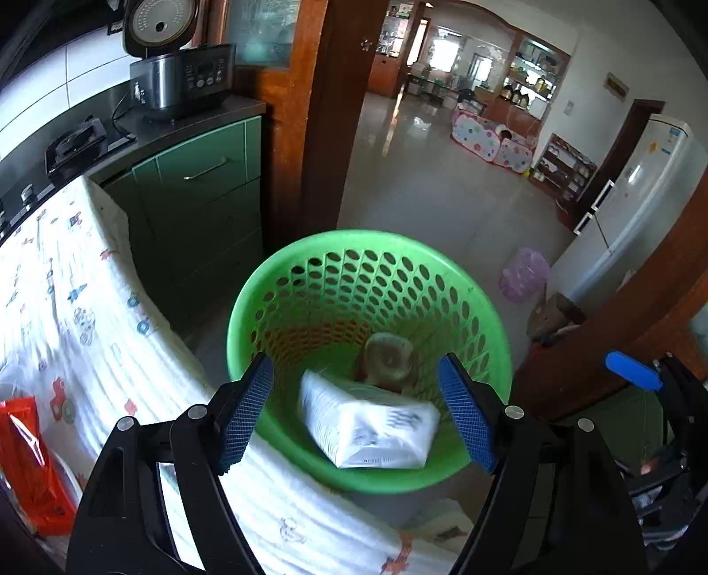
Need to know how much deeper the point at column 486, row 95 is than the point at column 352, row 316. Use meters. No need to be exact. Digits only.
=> 2.9
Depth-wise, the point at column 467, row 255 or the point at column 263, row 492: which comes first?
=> point at column 263, row 492
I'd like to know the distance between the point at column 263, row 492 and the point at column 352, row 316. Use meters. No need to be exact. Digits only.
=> 0.3
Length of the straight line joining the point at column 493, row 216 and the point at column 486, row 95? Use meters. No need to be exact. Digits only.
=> 3.1
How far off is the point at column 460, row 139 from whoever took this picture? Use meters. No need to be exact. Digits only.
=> 2.9
